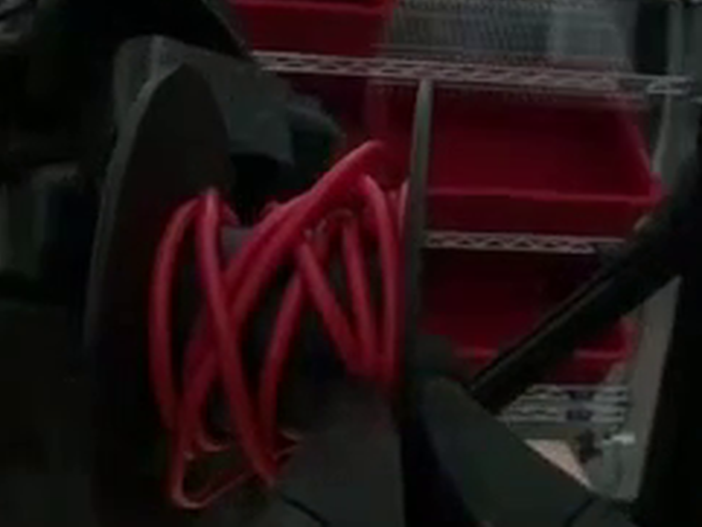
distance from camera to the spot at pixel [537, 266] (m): 1.96
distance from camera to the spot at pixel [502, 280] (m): 1.97
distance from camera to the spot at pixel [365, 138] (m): 1.87
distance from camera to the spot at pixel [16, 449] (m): 0.23
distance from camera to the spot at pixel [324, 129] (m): 0.25
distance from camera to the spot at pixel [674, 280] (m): 0.50
